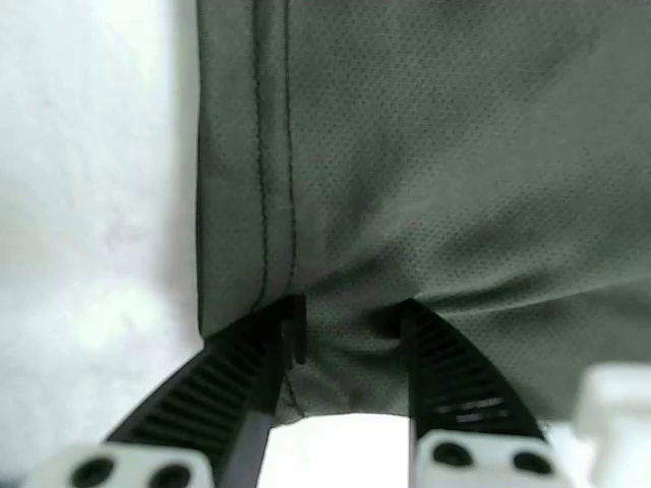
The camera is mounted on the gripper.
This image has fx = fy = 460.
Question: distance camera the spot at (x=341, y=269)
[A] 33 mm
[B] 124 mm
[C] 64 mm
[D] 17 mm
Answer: [B] 124 mm

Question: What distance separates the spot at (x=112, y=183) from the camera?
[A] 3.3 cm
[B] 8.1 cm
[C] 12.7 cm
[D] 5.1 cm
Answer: [C] 12.7 cm

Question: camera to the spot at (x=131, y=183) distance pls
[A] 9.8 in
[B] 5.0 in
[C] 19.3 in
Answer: [B] 5.0 in

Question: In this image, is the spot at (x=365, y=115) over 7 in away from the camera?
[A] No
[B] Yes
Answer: [A] No

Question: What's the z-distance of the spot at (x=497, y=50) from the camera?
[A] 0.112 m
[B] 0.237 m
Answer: [A] 0.112 m

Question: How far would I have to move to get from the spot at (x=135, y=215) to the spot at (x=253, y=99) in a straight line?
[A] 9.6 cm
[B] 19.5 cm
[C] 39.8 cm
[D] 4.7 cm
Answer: [D] 4.7 cm

